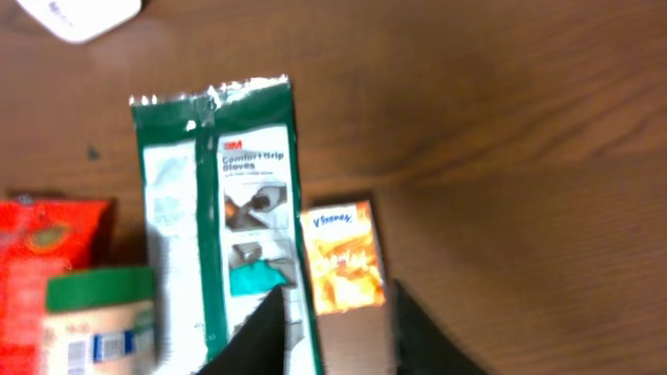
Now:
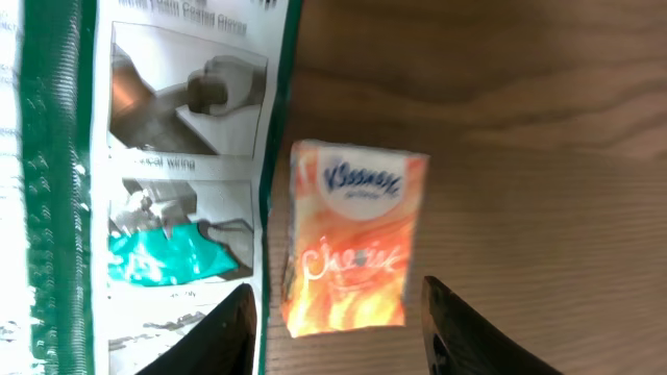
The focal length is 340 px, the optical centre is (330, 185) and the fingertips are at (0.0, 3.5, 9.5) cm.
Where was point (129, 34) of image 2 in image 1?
[229, 188]
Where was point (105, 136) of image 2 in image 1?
[224, 229]
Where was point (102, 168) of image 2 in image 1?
[224, 242]
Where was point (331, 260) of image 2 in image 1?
[325, 263]
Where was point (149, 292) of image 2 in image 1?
[248, 298]
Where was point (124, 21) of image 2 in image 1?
[227, 184]
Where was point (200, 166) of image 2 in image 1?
[262, 234]
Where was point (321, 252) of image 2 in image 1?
[319, 260]
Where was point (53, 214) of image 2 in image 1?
[209, 267]
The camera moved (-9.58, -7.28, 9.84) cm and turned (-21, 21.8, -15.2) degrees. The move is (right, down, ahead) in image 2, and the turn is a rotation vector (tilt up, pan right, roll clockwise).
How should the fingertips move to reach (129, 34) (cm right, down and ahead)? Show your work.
In image 1: (229, 188)
Lens distortion: small
Without the rotation = (229, 188) rotated by (21, -21.8, 15.2) degrees = (66, -16)
Disparity in x = 66 - 129 = -63 px
Pixels from centre = 66 - 330 = -264 px
Depth = (focal length · move right - pixels from centre · move ahead) / disparity = (340 · (-9.58) - (-264) · 9.84) / (-63) = (-3257.2 - (-2597.76)) / (-63) = -659.44 / (-63) = 10.5 cm
Right of the camera = (x - centre x) · depth / focal length = (129 - 330) · 10.5 / 340 = -6.2 cm
Down from the camera = (y - centre y) · depth / focal length = (34 - 185) · 10.5 / 340 = -4.7 cm
From the fingertips = (right, down, depth) - fingertips = (-6.2, -4.7, 10.5) - (0.0, 3.5, 9.5) = (-6.2, -8.2, 1.0) cm
Is that point where the fingertips would close? no
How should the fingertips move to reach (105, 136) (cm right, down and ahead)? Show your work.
In image 1: (224, 229)
Lens distortion: small
Without the rotation = (224, 229) rotated by (21, -21.8, 15.2) degrees = (53, 38)
Disparity in y = 38 - 136 = -98 px
Pixels from centre = 38 - 185 = -147 px
Depth = (focal length · move down - pixels from centre · move ahead) / disparity = (340 · (-7.28) - (-147) · 9.84) / (-98) = (-2475.2 - (-1446.48)) / (-98) = -1028.72 / (-98) = 10.5 cm
Right of the camera = (x - centre x) · depth / focal length = (105 - 330) · 10.5 / 340 = -6.9 cm
Down from the camera = (y - centre y) · depth / focal length = (136 - 185) · 10.5 / 340 = -1.5 cm
From the fingertips = (right, down, depth) - fingertips = (-6.9, -1.5, 10.5) - (0.0, 3.5, 9.5) = (-6.9, -5.0, 1.0) cm
Is that point where the fingertips would close? no
